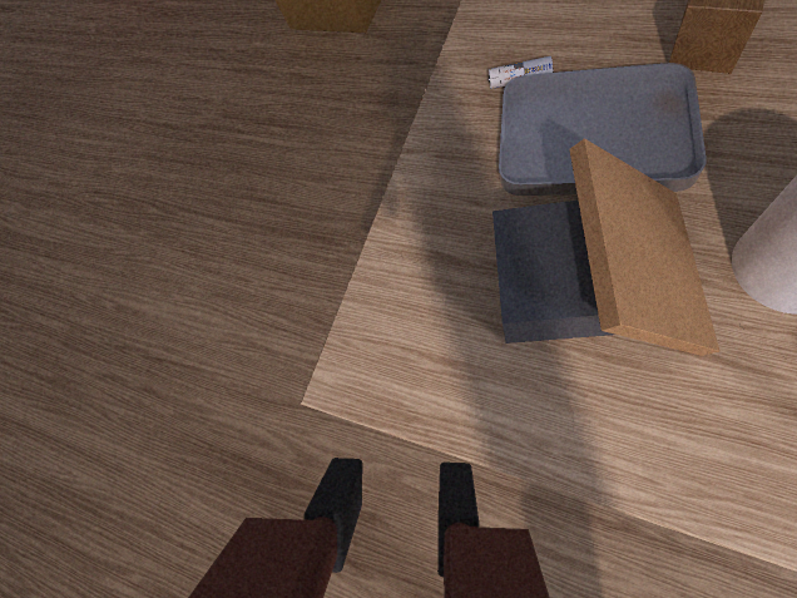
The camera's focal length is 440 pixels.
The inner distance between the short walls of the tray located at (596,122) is 18.7 cm.
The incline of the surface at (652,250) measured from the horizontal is 46 deg.
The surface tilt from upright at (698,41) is 0 deg.
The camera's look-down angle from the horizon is 63 deg.
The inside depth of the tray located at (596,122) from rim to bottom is 1.7 cm.
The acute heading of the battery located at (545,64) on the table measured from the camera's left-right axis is 2 deg.
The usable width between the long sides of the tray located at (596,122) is 14.0 cm.
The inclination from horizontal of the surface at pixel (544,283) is 0 deg.
